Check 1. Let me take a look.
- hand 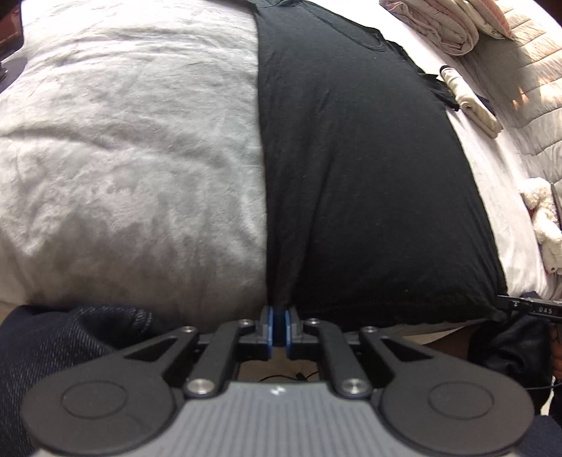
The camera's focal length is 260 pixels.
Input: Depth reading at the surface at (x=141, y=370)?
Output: Approximately 6.2 cm
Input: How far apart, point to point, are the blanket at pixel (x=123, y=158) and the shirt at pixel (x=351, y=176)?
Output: Approximately 17.7 cm
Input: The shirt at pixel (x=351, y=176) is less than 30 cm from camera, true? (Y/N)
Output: Y
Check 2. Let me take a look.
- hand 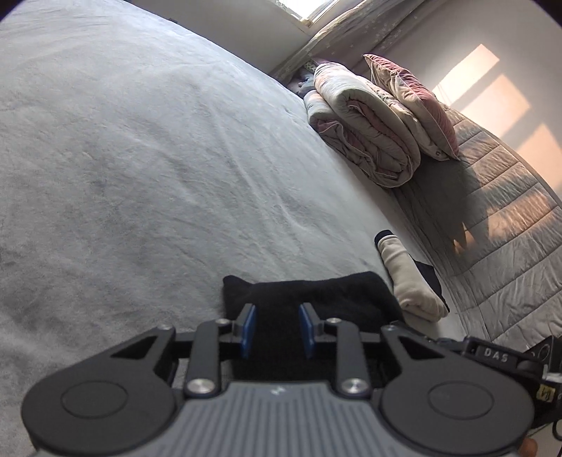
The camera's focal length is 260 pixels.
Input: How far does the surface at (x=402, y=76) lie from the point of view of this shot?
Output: Approximately 89.7 cm
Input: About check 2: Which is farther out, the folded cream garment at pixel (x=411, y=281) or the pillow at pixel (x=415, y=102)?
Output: The pillow
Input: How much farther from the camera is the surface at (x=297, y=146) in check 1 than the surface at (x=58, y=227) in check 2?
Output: 6.1 cm
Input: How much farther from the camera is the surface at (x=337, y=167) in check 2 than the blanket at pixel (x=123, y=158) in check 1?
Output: 60.0 cm
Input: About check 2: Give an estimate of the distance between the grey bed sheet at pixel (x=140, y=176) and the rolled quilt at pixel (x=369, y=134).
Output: Approximately 91.3 cm
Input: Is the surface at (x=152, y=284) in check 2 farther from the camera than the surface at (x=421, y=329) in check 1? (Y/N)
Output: N
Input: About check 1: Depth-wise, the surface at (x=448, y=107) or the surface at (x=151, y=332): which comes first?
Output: The surface at (x=151, y=332)
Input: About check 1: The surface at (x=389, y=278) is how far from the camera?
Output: Approximately 19.2 cm
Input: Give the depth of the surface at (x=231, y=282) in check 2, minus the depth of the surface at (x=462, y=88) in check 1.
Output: -23.9 cm
